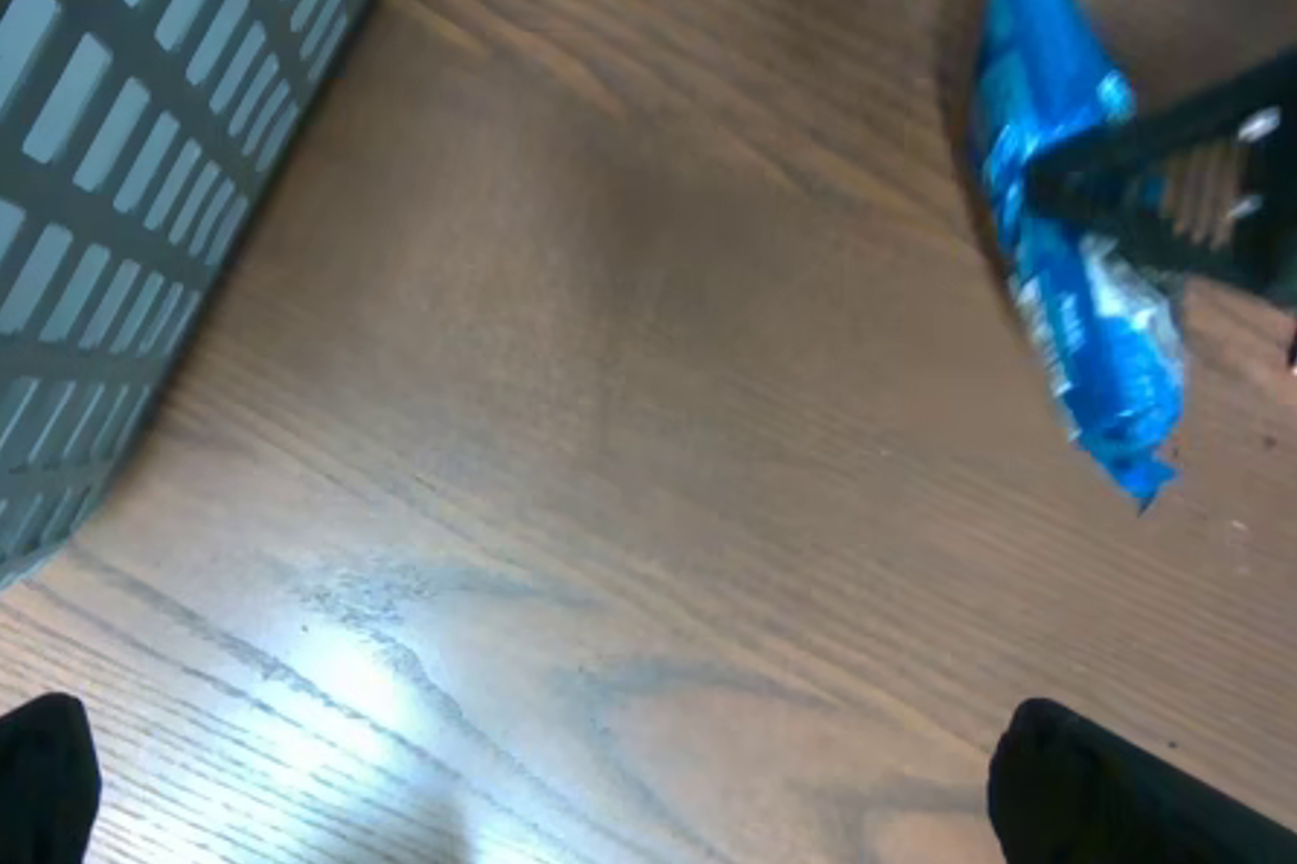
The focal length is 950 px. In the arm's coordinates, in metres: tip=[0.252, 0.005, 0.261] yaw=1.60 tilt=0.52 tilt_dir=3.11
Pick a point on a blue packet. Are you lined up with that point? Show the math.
Blue packet: at (1051, 85)
Where the gripper would land: (510, 551)
Offset right in the image ≈ 0.180 m
Offset up in the image ≈ 0.163 m
Image right, in the arm's axes = (cos(yaw), sin(yaw)) = (cos(1.60), sin(1.60)) = (-0.029, 1.000)
Image up, in the arm's axes = (-sin(yaw), cos(yaw)) = (-1.000, -0.029)
Move = offset right × image right + offset up × image up = 0.180 × (-0.029, 1.000) + 0.163 × (-1.000, -0.029) = (-0.168, 0.175) m
Target = tip + move = (0.252, 0.005) + (-0.168, 0.175) = (0.084, 0.180) m
Length of the move = √((-0.168)² + 0.175²) = 0.243 m
Lined up (within 0.02 m)? 0.243 ≥ 0.02, so no
